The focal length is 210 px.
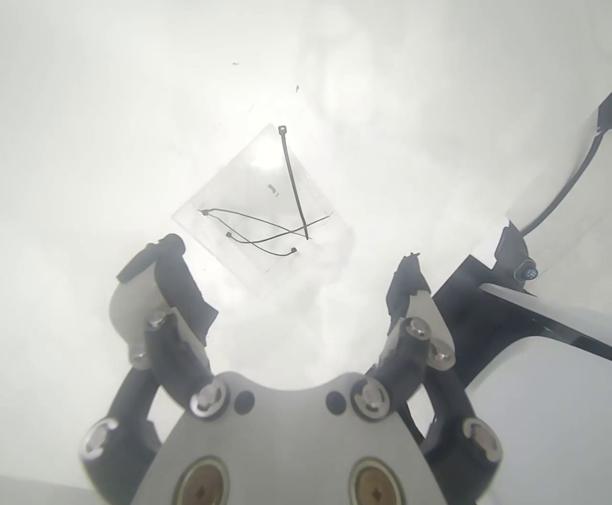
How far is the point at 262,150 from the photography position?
0.179 meters

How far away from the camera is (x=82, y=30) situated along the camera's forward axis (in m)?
0.145

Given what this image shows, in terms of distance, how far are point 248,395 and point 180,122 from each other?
0.193 meters

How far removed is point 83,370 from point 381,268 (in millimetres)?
350

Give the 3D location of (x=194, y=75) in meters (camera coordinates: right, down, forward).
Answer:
(-0.074, -0.130, 0.158)

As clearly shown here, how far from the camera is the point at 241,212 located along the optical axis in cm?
19.4

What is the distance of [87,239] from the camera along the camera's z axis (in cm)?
19.3

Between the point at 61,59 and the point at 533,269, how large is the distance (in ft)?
3.146

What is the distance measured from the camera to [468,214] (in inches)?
8.34

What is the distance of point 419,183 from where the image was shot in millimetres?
199

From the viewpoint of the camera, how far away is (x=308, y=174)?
0.188 metres

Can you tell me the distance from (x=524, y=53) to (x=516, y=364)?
284mm

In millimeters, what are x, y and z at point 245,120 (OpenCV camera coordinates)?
(-39, -104, 171)

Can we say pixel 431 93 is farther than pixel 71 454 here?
No

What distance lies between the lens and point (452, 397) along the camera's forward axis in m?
0.073

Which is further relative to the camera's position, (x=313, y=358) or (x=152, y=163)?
(x=313, y=358)

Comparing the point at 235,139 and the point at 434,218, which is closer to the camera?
the point at 235,139
